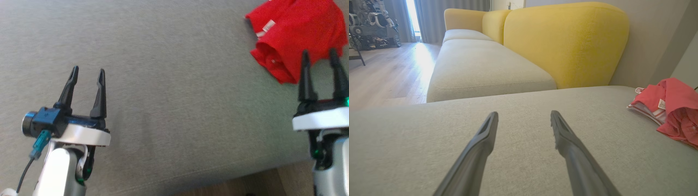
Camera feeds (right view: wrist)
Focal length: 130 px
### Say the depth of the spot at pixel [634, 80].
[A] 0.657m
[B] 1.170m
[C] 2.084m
A

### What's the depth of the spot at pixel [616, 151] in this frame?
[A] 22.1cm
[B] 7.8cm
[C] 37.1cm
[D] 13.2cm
A

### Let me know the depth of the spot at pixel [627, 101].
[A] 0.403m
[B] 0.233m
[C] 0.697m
A

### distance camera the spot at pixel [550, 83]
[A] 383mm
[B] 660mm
B

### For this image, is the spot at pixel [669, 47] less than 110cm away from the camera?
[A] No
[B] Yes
B

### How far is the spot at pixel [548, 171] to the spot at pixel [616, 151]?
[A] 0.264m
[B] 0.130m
B

